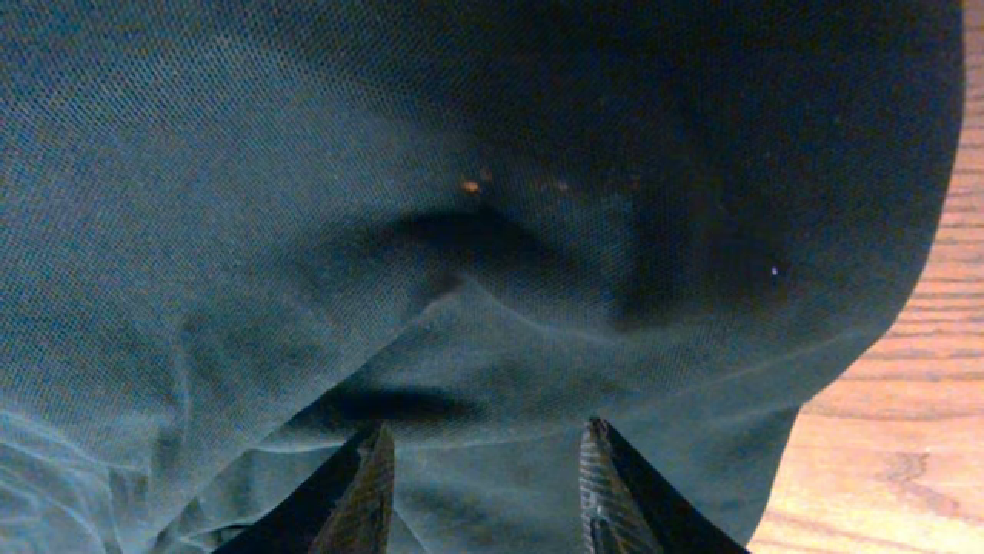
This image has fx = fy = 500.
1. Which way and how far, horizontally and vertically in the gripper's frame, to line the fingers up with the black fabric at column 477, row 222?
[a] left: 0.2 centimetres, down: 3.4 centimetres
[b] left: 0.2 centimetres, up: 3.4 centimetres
[b] left: 0.2 centimetres, up: 3.4 centimetres
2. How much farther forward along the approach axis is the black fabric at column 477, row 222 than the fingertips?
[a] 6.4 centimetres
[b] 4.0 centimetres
[b] 4.0 centimetres
